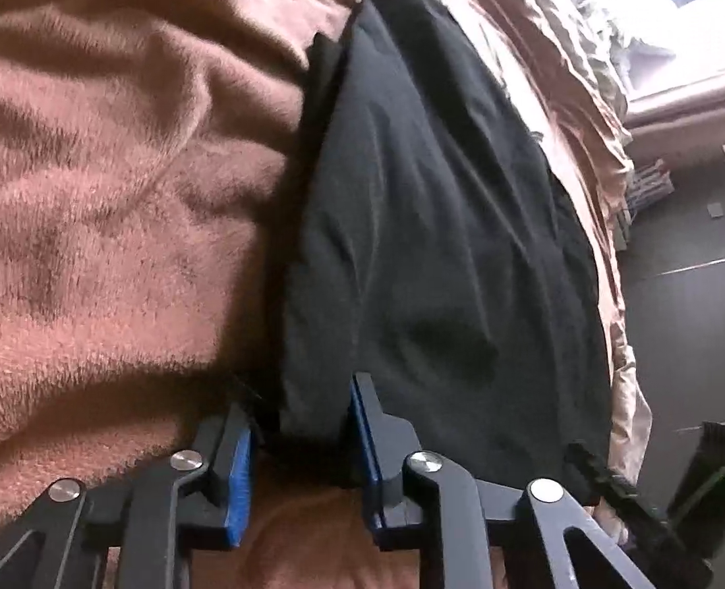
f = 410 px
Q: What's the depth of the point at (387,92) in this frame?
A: 179 mm
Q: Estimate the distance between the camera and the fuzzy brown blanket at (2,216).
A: 76 mm
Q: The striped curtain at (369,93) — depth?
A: not in view
